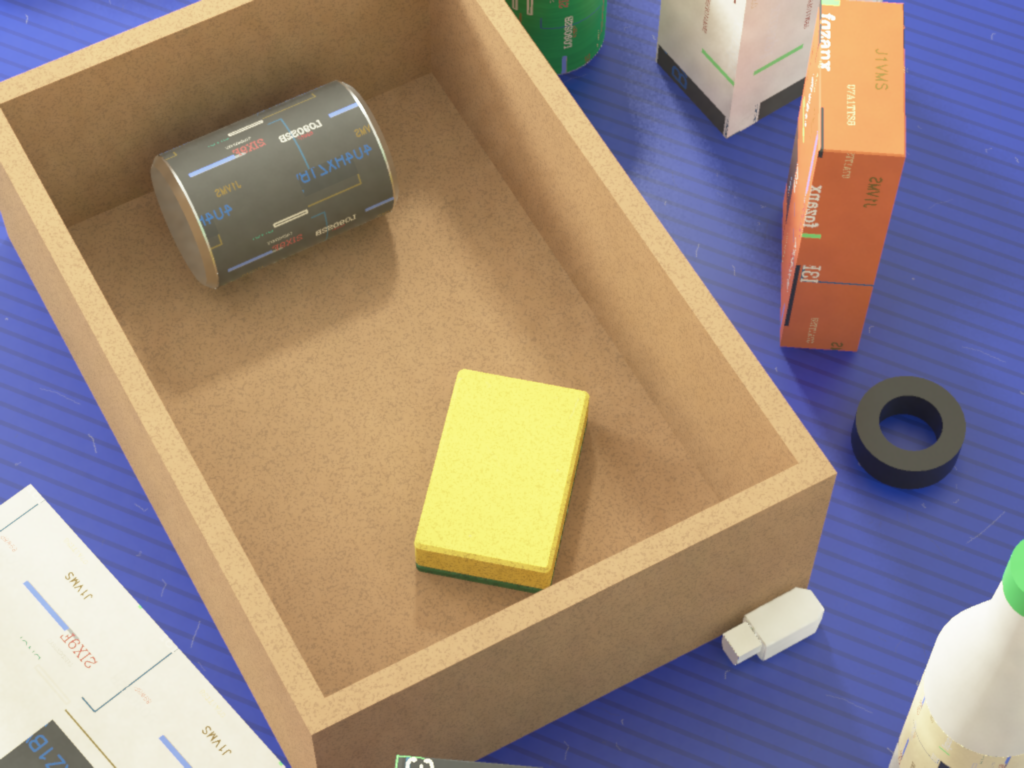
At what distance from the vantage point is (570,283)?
1.249 meters

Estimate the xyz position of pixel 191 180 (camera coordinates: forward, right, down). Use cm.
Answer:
(119.0, -16.0, -10.2)

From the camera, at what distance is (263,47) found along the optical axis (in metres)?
1.228

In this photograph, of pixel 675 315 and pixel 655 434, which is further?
pixel 655 434

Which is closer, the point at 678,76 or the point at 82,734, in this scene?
the point at 82,734

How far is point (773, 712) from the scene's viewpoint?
112.9cm

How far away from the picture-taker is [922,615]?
3.790ft

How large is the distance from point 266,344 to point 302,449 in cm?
6.6

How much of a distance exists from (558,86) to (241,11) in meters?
0.166

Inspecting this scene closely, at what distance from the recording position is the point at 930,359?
48.43 inches

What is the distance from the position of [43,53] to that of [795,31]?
417mm

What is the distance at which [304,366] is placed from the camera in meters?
1.222

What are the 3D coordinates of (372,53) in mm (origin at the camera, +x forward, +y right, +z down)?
(1279, -75, -177)

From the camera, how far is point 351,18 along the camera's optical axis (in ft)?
4.089

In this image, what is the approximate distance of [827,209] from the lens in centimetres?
112.6

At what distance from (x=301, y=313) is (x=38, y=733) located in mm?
259

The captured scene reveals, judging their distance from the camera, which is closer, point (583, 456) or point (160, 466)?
point (160, 466)
